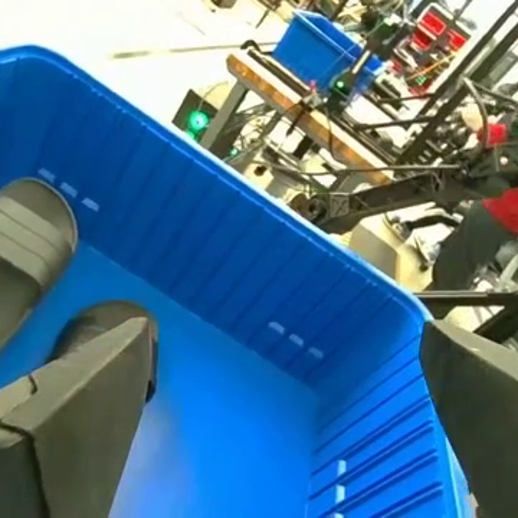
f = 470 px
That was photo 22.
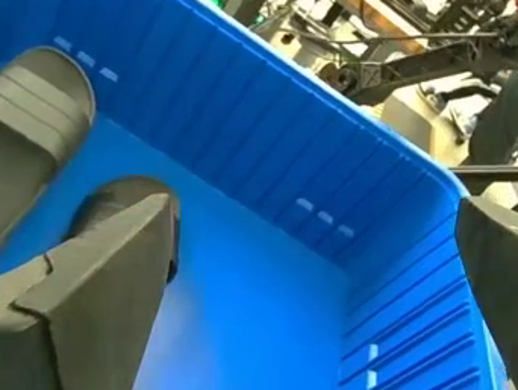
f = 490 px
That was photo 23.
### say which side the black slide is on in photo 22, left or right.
Left

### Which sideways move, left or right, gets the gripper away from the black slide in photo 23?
Right

